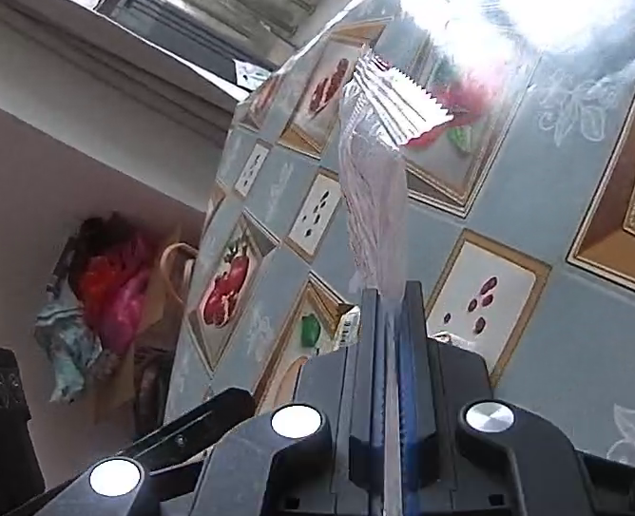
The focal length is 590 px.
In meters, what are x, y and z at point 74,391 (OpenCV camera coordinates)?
(-0.616, 0.354, 1.378)

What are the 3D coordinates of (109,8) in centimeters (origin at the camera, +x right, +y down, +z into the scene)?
(-70.8, -79.1, 172.6)

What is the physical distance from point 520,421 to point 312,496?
0.031m

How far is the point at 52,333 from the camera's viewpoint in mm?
1381

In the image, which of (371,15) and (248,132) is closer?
(371,15)

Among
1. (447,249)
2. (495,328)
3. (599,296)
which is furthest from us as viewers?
(447,249)

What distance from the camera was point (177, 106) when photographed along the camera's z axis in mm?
1522

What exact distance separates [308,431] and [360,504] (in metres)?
0.013

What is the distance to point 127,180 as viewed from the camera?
1.405 m

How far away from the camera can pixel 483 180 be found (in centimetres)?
28.1

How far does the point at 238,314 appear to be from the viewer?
1.629 ft

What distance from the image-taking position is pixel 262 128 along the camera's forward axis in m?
0.655

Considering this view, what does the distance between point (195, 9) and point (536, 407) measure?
8.702 feet

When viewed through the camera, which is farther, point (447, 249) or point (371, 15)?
point (371, 15)

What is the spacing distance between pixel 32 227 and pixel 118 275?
1.102 ft

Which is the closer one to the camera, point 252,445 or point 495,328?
point 252,445

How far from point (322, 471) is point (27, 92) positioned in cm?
148.1

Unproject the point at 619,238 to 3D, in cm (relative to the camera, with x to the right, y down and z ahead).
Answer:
(11.1, -0.4, 19.7)

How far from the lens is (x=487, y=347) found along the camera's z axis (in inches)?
9.43

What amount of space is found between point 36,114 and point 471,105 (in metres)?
1.278

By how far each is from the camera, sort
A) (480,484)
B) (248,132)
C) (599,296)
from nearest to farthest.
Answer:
(480,484) < (599,296) < (248,132)

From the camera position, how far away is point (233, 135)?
0.760 metres

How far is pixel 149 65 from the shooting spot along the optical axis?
1429 mm
